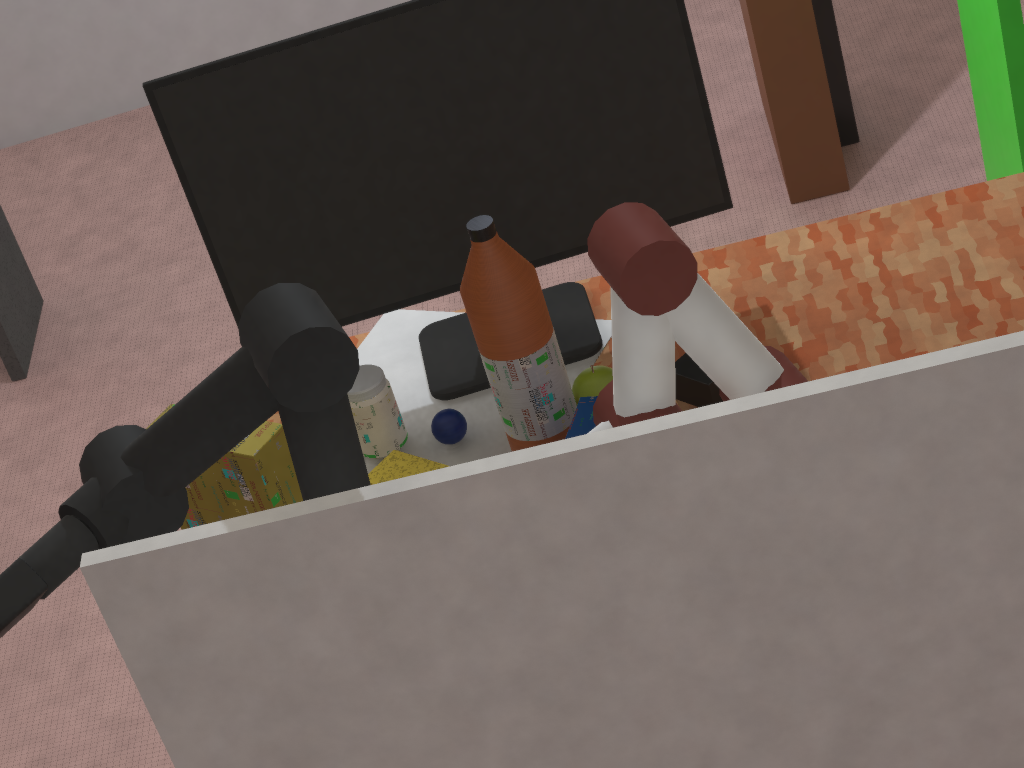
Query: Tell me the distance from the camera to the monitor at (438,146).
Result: about 2.74m
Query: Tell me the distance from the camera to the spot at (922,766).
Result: about 2.27m
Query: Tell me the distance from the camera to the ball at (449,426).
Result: about 2.74m
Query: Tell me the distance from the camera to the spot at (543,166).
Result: about 2.78m
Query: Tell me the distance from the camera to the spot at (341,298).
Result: about 2.84m
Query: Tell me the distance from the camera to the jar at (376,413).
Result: about 2.74m
